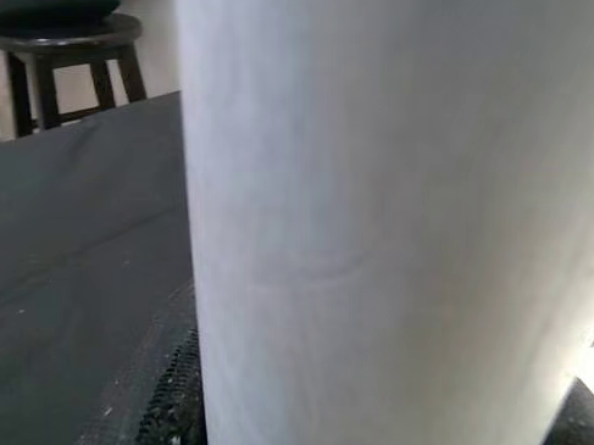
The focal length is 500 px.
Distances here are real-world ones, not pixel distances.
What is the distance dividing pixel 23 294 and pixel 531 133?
0.771ft

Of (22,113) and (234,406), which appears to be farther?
(22,113)

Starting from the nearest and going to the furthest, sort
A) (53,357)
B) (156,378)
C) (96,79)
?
(156,378), (53,357), (96,79)

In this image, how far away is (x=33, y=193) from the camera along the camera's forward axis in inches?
11.74

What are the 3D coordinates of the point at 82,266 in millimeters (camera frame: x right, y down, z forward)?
(-107, 22, 243)

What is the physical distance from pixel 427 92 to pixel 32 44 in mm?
871

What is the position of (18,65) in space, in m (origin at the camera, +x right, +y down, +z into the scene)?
(-0.480, -0.271, 0.837)

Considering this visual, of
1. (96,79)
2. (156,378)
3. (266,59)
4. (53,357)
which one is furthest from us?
(96,79)

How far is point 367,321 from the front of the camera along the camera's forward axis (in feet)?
0.170

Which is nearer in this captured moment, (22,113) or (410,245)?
(410,245)

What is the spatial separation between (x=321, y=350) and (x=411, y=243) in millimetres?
16

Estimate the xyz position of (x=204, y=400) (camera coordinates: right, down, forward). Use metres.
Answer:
(-0.012, 0.022, 0.061)

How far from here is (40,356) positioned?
194 mm

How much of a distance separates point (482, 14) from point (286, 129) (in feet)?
0.061

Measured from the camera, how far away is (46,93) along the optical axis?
2.610 feet

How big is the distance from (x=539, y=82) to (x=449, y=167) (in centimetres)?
1.0

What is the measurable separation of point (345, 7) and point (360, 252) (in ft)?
0.073

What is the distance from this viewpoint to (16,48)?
29.98 inches

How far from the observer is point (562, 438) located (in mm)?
63

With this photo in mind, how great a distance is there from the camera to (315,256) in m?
0.049

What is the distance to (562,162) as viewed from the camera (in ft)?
0.148

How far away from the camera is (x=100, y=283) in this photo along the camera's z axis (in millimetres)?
232

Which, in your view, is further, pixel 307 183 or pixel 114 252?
pixel 114 252
